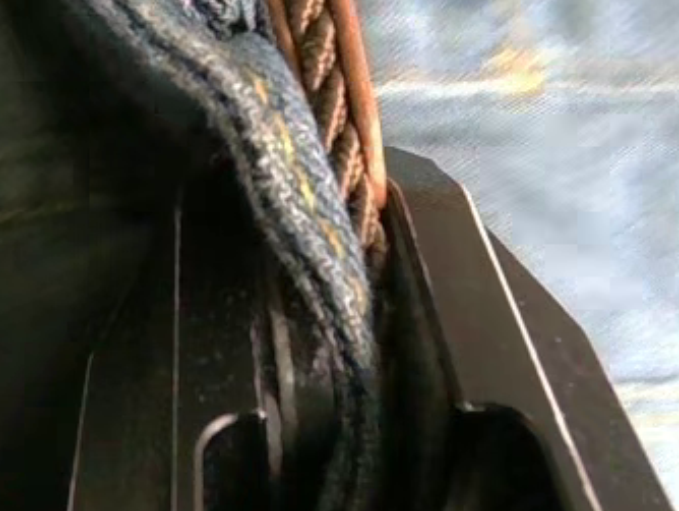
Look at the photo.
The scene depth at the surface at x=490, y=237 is three inches.
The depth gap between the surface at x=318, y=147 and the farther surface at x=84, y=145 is one inch.
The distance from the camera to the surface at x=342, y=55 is three inches.
